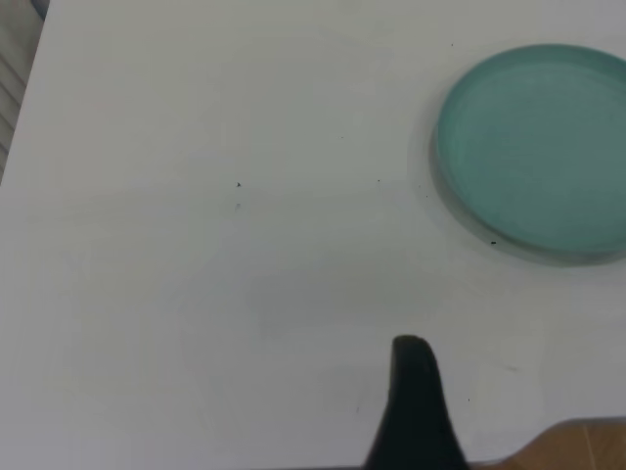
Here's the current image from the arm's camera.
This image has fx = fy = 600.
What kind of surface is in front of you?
It is a flat, whitish tabletop with a few small dark marks or specks on it.

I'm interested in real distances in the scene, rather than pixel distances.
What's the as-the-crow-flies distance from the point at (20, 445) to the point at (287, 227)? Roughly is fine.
approx 25 cm

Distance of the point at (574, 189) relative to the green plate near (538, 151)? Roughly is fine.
roughly 4 cm

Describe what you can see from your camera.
I see a mostly empty, pale surface with a round, teal-green, plate-like object at the upper right, partly cut off by the edge of the view. A dark finger-like shape, probably part of my gripper, reaches up from the bottom, and there is something brown in the lower right corner. A strip of pale, ridged material shows at the upper left, beyond the surface's edge.

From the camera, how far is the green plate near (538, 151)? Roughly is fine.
Approximately 50 cm.

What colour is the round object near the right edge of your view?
Muted teal green

